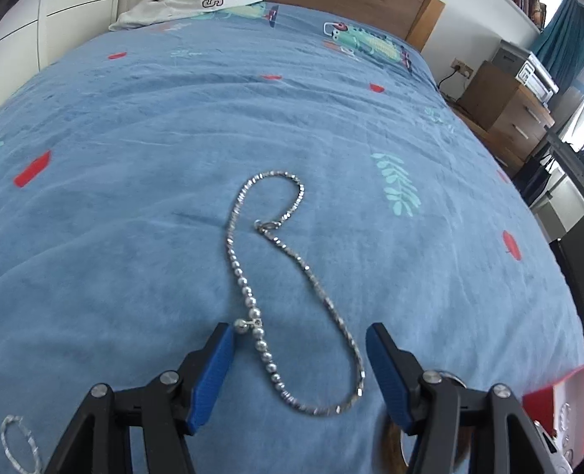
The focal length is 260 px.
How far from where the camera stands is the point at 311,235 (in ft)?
0.535

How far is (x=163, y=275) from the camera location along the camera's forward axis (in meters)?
0.121

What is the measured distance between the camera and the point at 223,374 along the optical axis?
93mm

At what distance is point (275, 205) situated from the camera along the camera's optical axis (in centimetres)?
17.0

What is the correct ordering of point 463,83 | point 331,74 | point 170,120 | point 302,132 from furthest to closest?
point 463,83, point 331,74, point 302,132, point 170,120

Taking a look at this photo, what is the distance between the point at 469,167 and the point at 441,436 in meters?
0.456

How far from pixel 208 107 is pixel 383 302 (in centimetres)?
24.0

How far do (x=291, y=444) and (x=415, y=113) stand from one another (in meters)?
0.542

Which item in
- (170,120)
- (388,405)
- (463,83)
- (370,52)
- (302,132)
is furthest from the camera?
(463,83)

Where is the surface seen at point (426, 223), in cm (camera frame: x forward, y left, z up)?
(21.1, -12.2, 1.4)

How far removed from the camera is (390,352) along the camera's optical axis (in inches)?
3.33

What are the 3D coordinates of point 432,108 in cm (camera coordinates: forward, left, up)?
(52.0, -34.7, 33.4)

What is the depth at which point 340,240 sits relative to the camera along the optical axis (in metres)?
0.168

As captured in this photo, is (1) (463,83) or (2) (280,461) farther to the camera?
(1) (463,83)

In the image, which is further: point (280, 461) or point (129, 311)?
point (129, 311)

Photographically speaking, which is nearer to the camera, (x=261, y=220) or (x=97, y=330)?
(x=97, y=330)

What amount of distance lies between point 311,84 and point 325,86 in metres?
0.028

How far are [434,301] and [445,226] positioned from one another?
96 mm

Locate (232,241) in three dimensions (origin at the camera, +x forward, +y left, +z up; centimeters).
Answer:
(14.4, 3.4, -0.2)

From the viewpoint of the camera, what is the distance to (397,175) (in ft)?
0.803

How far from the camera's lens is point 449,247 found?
20.3cm

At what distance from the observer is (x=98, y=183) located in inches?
5.59

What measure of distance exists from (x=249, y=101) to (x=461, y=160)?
35.6 centimetres
